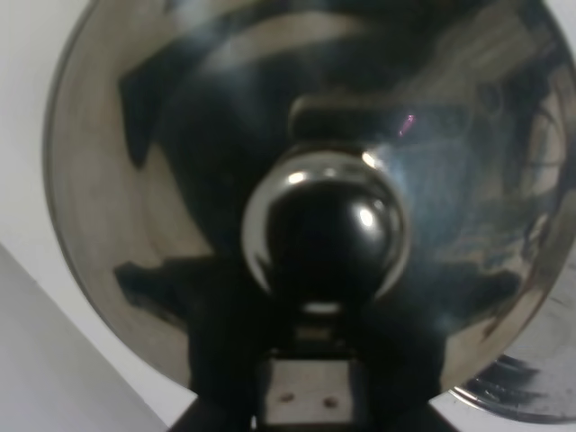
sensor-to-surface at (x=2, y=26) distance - 24.9 cm.
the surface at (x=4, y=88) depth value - 27.2 cm.
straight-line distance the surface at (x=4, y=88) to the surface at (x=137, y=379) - 22.9 cm.
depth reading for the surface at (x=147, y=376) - 39.9 cm.
